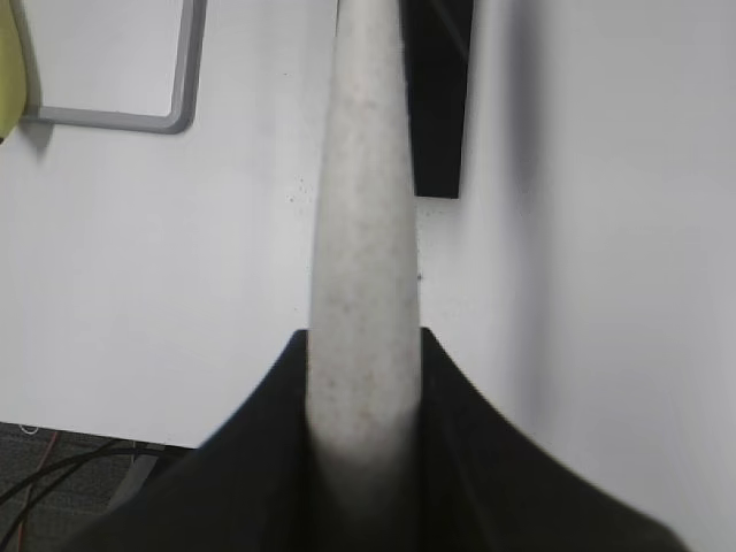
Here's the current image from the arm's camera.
Distance of the spot at pixel (326, 445) from the lens? Use centimeters. A rough figure will do. Number only. 8
Distance of the spot at pixel (570, 476) from the lens? Use centimeters. A rough figure will do. Number only. 7
Distance of the spot at pixel (521, 267) from the lens? Use centimeters. A rough figure will do. Number only. 32
Distance of the spot at pixel (250, 462) from the lens? Use centimeters. A rough figure will do. Number only. 7
